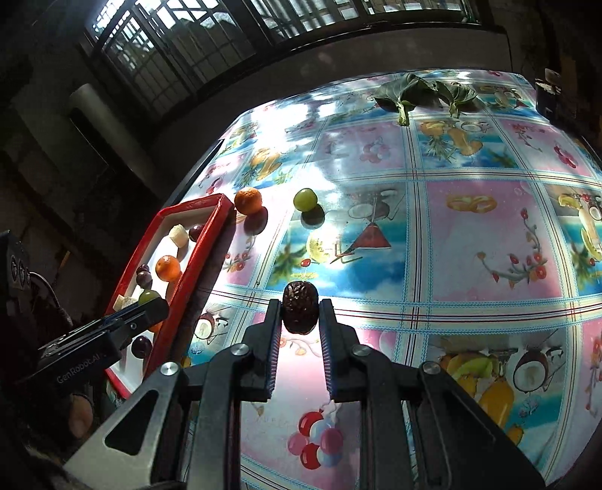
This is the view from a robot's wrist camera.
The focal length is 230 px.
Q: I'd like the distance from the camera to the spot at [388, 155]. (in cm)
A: 24.9 cm.
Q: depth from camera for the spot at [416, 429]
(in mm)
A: 52 mm.
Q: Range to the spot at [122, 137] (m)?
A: 1.324 m.
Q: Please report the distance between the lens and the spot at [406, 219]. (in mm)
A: 191 mm.
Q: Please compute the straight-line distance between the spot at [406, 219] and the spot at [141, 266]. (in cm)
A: 38.6 cm.
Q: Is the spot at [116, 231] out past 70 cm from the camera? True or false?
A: True.
